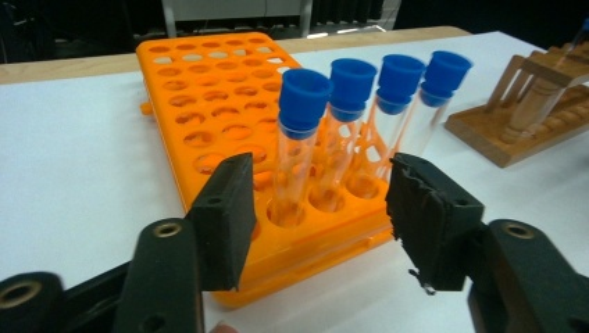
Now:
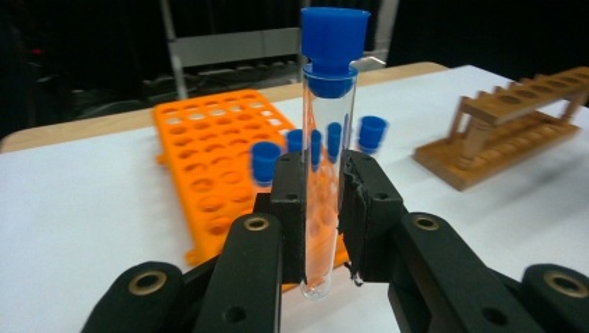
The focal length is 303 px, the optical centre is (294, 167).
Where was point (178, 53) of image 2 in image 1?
[171, 5]
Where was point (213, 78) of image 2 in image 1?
hidden
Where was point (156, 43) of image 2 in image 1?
out of view
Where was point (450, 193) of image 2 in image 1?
[490, 169]
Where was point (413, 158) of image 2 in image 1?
[444, 127]
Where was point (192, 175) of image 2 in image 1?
[186, 127]
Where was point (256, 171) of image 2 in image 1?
[290, 113]
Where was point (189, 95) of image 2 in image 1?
hidden
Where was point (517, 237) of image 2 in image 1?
[573, 225]
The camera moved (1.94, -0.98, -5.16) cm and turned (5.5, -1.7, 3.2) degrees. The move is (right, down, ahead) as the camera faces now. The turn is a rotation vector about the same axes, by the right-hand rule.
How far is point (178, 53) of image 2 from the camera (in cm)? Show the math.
Match in image 1: (171, 5)
Lens distortion: small
With the camera's turn undone = (171, 5) rotated by (-5.5, 1.7, -3.2) degrees = (179, 49)
Shift in y = 49 − 53 = -4 px, too small to triangulate
Estimated depth ≈ 158.1 cm
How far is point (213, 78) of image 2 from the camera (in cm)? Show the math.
Match in image 1: hidden, so can't triangulate
Estimated depth ≈ 212.6 cm
